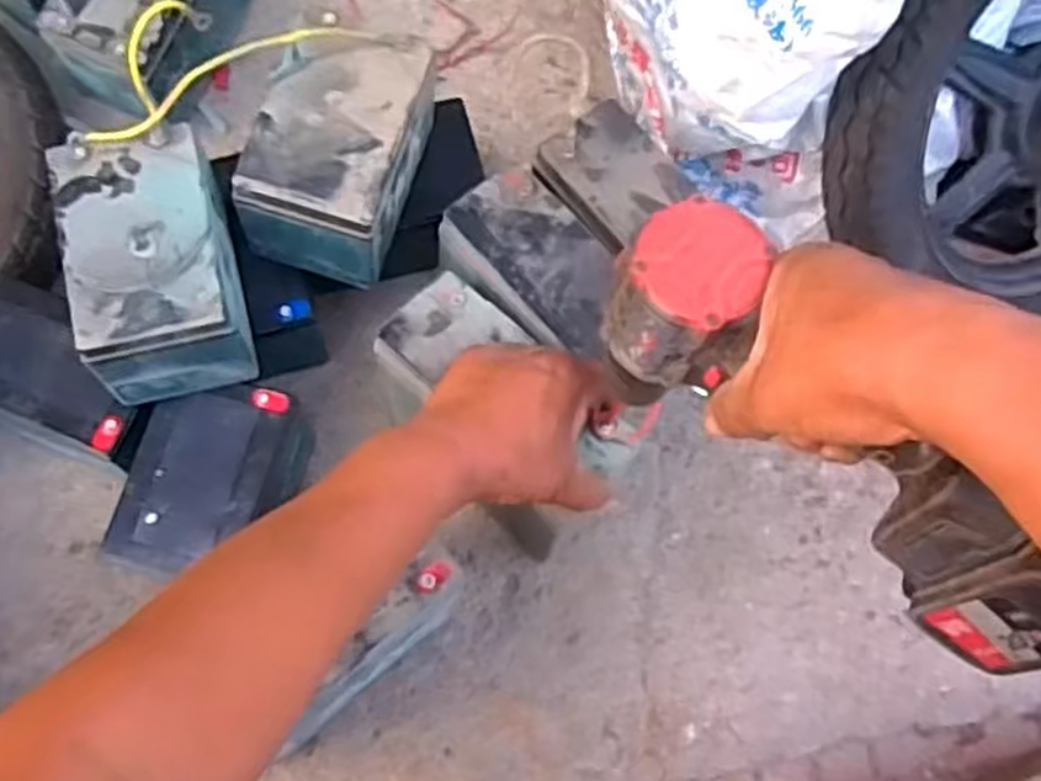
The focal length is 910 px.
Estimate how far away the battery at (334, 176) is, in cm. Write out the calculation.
Opposite edges: (379, 37), (301, 271)
True size ≈ 17.5 cm
Apparent size = √((379 − 301)² + (271 − 37)²) = 247 px
Depth = focal length × true size ÷ apparent size = 910 × 17.5 ÷ 247 = 64.5 cm
